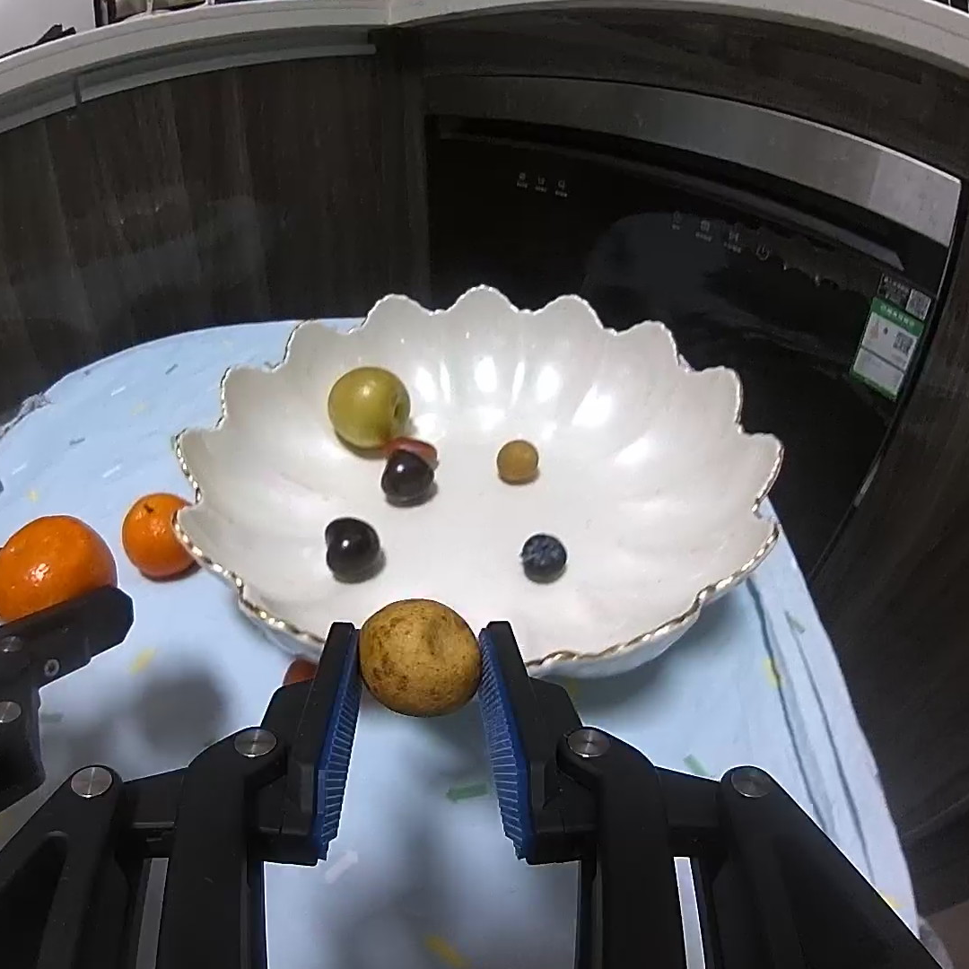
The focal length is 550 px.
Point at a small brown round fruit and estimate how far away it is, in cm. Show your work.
Position in the image: (421, 657)
Endpoints: (420, 598), (420, 717)
Size in pixels = 717 - 598 = 119 px
Real size ~ 2.5 cm
Distance = focal length * real size / size in pixels = 550 * 2.5 / 119 = 11.6 cm
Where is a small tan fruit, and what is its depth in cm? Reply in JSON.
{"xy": [517, 461], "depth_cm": 29.3}
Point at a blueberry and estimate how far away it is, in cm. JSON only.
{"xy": [542, 555], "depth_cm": 24.3}
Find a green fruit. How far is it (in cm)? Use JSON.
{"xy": [369, 407], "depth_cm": 30.6}
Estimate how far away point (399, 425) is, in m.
0.321
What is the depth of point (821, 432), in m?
0.356
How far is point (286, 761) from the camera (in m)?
0.073
